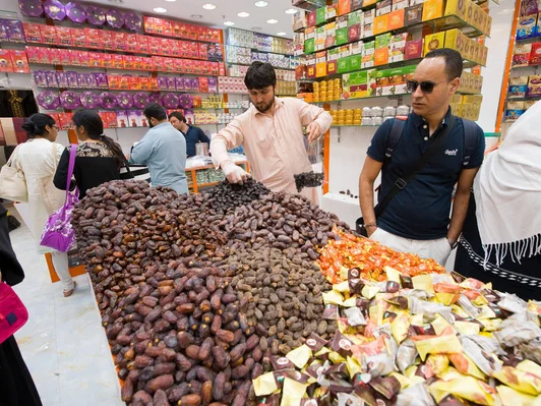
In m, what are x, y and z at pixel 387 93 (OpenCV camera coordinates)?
(1.31, -1.22, 3.23)

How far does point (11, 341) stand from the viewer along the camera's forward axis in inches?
49.9

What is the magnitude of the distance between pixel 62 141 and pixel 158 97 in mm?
2085

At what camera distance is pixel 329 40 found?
373 centimetres

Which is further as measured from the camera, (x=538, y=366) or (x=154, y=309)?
(x=154, y=309)

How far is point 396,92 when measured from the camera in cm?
315

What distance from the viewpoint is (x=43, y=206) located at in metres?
2.84

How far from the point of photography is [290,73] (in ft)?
27.7

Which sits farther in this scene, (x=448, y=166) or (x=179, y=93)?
(x=179, y=93)

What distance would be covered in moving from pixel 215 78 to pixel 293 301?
23.5 feet

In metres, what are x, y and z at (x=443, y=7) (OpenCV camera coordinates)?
(1.56, -1.76, 2.60)

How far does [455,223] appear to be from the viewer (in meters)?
1.81

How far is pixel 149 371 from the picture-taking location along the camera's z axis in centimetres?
83

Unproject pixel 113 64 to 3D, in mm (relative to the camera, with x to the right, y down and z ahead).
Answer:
(-3090, -2720, 5716)

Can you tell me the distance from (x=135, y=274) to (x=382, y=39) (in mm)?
3369

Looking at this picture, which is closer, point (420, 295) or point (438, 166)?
point (420, 295)

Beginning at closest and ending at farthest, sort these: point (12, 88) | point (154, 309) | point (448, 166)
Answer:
point (154, 309)
point (448, 166)
point (12, 88)

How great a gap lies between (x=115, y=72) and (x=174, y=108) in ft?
4.25

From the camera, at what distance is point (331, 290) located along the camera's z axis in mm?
1184

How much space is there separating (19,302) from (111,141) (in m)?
1.77

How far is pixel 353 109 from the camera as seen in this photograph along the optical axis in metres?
3.75

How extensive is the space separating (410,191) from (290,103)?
113 centimetres

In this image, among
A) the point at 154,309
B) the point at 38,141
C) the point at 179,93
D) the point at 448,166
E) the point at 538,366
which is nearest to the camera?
the point at 538,366
